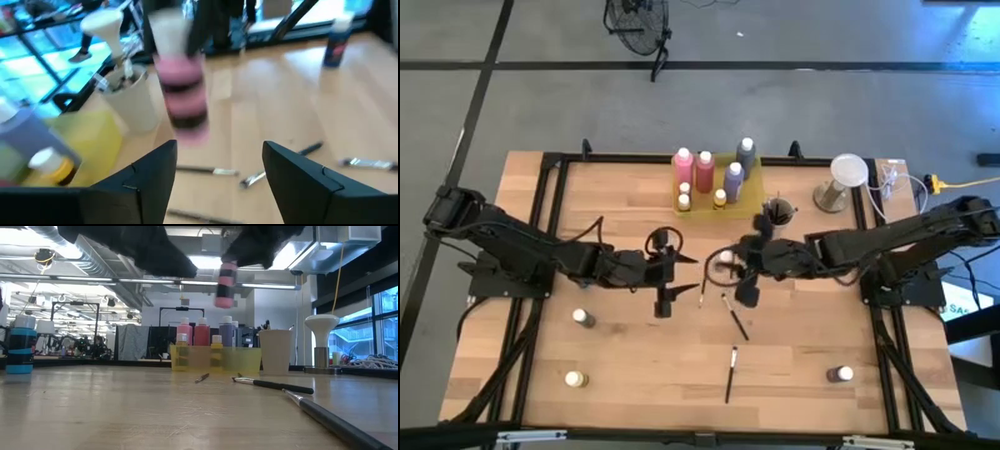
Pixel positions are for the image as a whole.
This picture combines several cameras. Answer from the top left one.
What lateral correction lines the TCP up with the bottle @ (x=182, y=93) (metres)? 0.023 left
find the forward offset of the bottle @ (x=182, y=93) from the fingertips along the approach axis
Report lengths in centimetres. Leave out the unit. 3.5
